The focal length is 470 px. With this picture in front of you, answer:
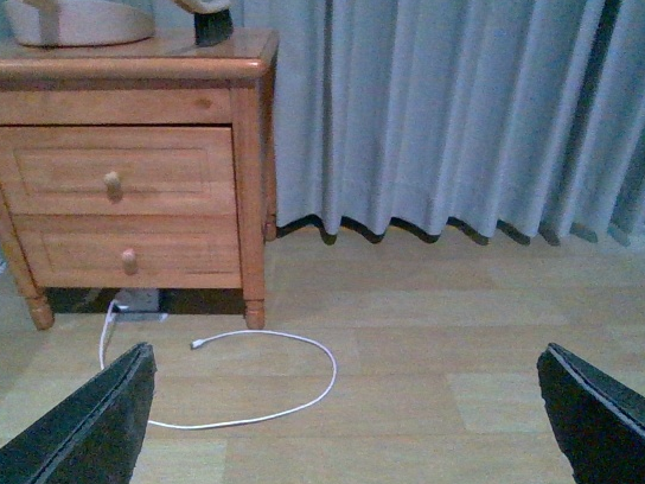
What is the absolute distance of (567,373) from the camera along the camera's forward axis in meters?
0.091

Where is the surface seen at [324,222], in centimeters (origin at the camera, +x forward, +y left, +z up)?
(116.1, -0.3, 4.7)

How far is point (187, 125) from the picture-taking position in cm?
71.1

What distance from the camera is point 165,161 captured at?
0.725m

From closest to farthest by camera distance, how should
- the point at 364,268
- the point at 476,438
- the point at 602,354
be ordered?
the point at 476,438 → the point at 602,354 → the point at 364,268

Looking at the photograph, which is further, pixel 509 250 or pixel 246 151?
pixel 509 250

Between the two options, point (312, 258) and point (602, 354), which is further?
point (312, 258)

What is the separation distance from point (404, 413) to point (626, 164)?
83.3 centimetres

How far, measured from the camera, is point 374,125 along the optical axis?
105.3 cm

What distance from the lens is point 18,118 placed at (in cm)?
67.8

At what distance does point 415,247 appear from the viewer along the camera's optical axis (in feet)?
3.984

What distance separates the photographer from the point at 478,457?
695mm

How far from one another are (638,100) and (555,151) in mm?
187

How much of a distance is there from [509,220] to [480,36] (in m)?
0.483

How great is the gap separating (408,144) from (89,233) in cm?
68.9

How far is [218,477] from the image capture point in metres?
0.649

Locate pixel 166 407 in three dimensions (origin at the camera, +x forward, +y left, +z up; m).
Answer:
(0.749, 0.253, -0.269)

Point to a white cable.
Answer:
(334, 370)
